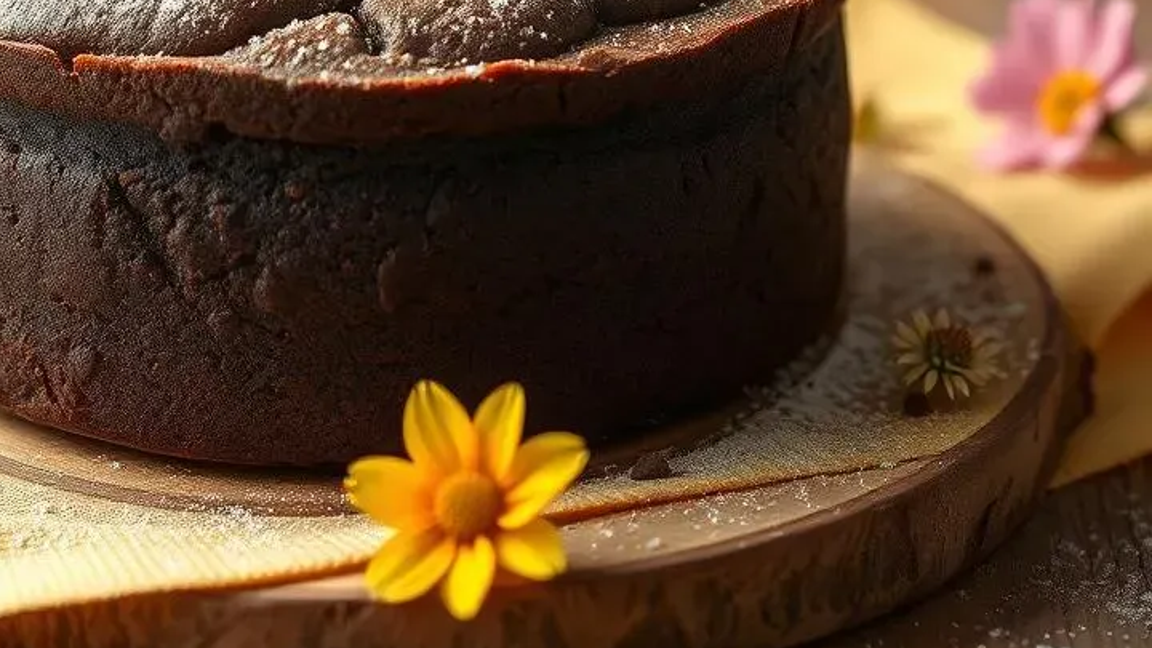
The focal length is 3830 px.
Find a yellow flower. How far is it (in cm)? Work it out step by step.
Location: (464, 498)
Edges: (378, 597), (525, 394)
Size in the image = sqrt((525 - 378)**2 + (597 - 394)**2) = 251 px
Actual size ~ 4.1 cm
Distance = focal length * actual size / size in the image = 3830 * 4.1 / 251 = 62.6 cm
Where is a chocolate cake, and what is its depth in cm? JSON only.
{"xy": [344, 114], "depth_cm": 64.6}
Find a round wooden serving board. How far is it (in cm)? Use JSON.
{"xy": [335, 623], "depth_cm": 61.7}
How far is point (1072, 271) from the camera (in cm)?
76.2
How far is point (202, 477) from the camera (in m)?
0.674
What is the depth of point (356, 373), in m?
0.664
